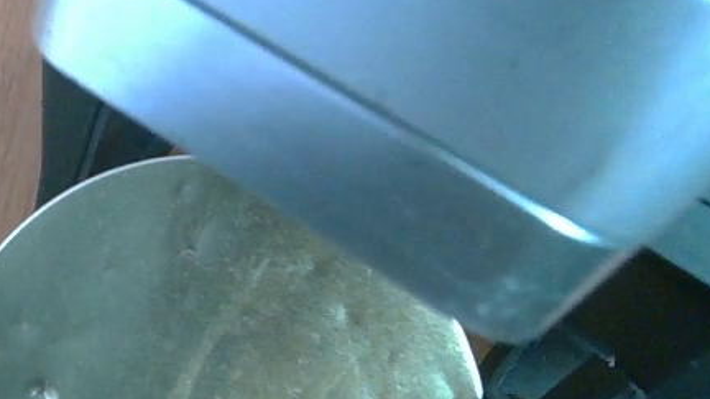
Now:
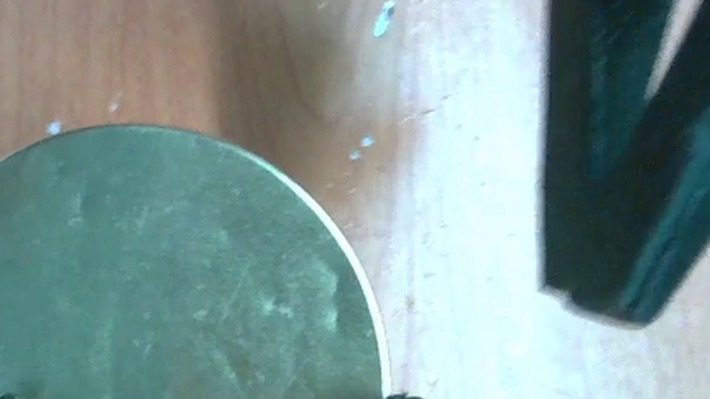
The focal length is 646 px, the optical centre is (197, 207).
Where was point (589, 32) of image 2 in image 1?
moved
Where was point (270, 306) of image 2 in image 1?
moved
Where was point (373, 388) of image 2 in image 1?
moved
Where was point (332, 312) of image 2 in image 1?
moved
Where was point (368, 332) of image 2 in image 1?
moved
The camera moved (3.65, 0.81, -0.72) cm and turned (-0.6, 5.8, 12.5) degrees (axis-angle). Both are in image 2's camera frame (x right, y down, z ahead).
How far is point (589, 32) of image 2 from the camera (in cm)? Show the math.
Match in image 1: it moved, so can't triangulate
Depth by eye ≈ 9.0 cm
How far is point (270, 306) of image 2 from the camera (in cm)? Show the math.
Match in image 1: it moved, so can't triangulate
Depth by eye ≈ 9.4 cm
